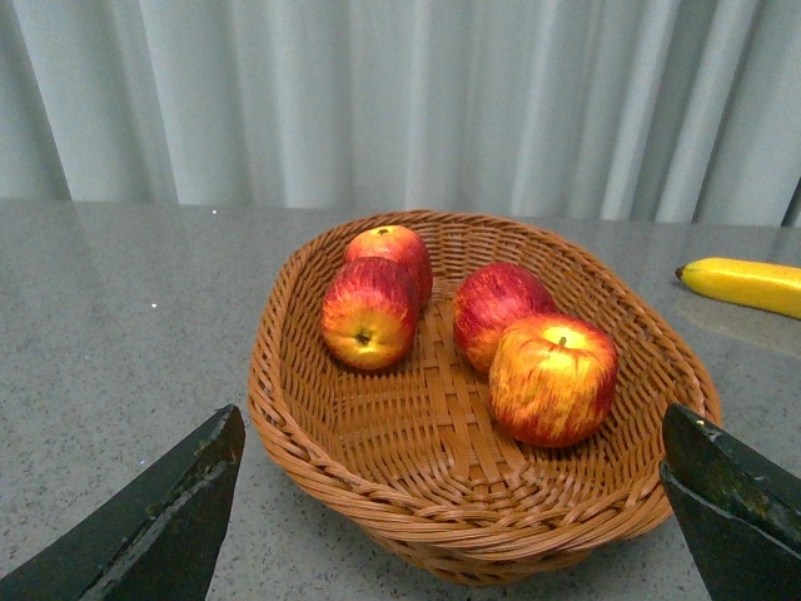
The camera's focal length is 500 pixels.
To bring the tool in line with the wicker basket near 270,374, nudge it left.
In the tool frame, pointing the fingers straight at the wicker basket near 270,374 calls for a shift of 7.4 cm left and 8.5 cm down.
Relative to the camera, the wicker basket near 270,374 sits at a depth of 25.1 cm.
